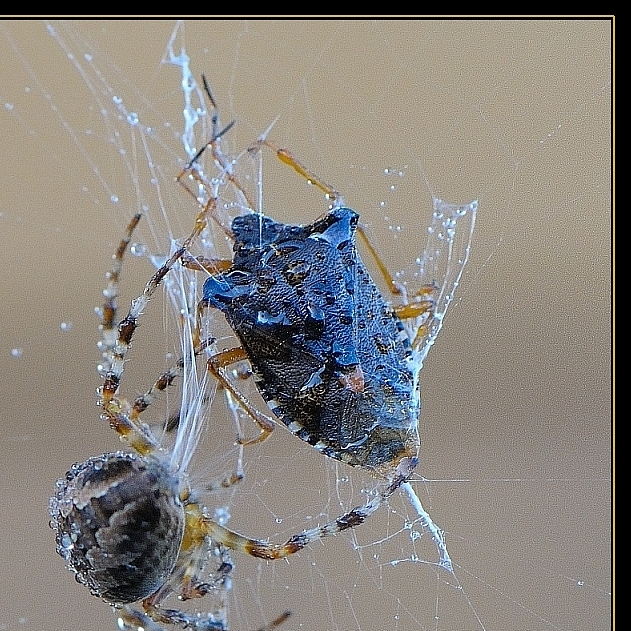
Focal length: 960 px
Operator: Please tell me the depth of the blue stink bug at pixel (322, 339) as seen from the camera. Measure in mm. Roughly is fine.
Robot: 40 millimetres.
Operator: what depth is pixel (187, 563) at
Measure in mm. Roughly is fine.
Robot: 53 millimetres.
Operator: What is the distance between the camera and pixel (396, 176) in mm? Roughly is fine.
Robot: 57 millimetres.
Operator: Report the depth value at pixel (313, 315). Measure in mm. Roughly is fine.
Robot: 40 millimetres.
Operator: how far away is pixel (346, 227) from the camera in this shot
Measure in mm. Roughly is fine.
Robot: 41 millimetres.
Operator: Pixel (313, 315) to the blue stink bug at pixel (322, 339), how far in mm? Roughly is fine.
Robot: 1 millimetre.
